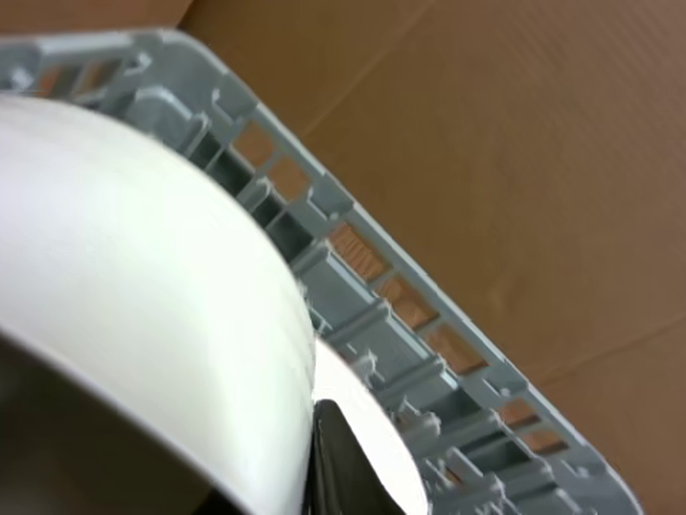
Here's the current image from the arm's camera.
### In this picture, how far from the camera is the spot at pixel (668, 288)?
0.485 meters

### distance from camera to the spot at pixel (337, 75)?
0.468 meters

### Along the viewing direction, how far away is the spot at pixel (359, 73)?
0.462 meters

